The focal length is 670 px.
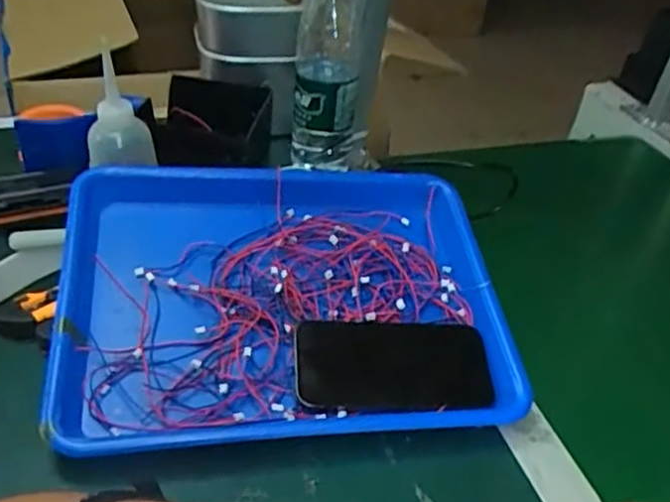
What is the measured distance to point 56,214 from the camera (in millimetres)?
601

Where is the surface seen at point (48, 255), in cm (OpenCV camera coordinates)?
(-24.0, 0.4, 55.3)

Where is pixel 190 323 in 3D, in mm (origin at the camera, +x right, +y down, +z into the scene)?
(-109, 55, 498)

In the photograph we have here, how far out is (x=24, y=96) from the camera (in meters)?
0.883

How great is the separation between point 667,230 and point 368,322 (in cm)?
61.0

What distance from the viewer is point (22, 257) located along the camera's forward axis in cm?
54.4

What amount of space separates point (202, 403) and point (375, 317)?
14.8cm

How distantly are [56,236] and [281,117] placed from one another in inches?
12.62

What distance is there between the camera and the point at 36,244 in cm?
54.4

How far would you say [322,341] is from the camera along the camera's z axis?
49.7 cm

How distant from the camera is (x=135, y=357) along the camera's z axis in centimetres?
47.8

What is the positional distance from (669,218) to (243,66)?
62.2 centimetres

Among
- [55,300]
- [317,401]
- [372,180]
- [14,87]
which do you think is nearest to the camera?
[317,401]

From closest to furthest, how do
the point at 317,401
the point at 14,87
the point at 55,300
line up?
the point at 317,401 < the point at 55,300 < the point at 14,87

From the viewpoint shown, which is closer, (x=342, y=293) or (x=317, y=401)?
(x=317, y=401)

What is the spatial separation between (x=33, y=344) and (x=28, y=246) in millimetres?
89

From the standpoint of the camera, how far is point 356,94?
673 millimetres

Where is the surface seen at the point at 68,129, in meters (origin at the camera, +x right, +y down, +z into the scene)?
(-0.254, -0.116, 0.632)

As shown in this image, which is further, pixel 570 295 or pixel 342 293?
pixel 570 295

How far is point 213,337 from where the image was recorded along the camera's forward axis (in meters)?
0.496

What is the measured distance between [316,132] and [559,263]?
0.448 meters

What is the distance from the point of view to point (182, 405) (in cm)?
46.5

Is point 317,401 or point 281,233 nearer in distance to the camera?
point 317,401
